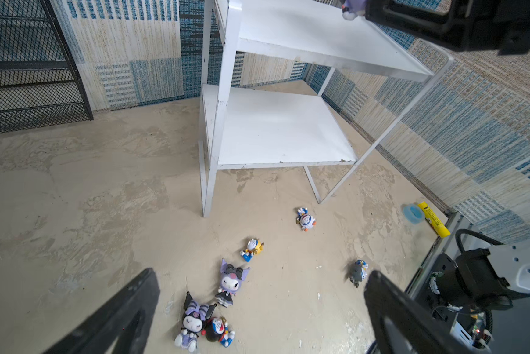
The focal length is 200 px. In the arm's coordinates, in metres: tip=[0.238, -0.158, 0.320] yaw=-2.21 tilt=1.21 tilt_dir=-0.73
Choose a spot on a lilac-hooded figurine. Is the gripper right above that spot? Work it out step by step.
Lilac-hooded figurine: pixel (234, 274)
Going straight down, the gripper lands at: (217, 339)
Offset right in the image ≈ 0.014 m
Offset up in the image ≈ 0.082 m
Image right, in the arm's axes = (cos(yaw), sin(yaw)) = (cos(-2.21), sin(-2.21)) = (-0.597, -0.803)
Image up, in the arm's axes = (-sin(yaw), cos(yaw)) = (0.803, -0.597)
Move = offset right × image right + offset up × image up = 0.014 × (-0.597, -0.803) + 0.082 × (0.803, -0.597) = (0.057, -0.060) m
New position = tip + move = (0.238, -0.158) + (0.057, -0.060) = (0.295, -0.218) m
Length of the move = √(0.057² + (-0.060)²) = 0.083 m
Lined up (within 0.02 m)? 0.083 ≥ 0.02, so no
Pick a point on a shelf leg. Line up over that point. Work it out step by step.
Shelf leg: pixel (433, 81)
Going straight down, the gripper lands at: (217, 339)
Offset right in the image ≈ 0.234 m
Offset up in the image ≈ 0.242 m
Image right, in the arm's axes = (cos(yaw), sin(yaw)) = (cos(-2.21), sin(-2.21)) = (-0.597, -0.803)
Image up, in the arm's axes = (-sin(yaw), cos(yaw)) = (0.803, -0.597)
Move = offset right × image right + offset up × image up = 0.234 × (-0.597, -0.803) + 0.242 × (0.803, -0.597) = (0.055, -0.332) m
New position = tip + move = (0.238, -0.158) + (0.055, -0.332) = (0.293, -0.490) m
Length of the move = √(0.055² + (-0.332)²) = 0.337 m
Lined up before the move (within 0.02 m)? 0.337 ≥ 0.02, so no
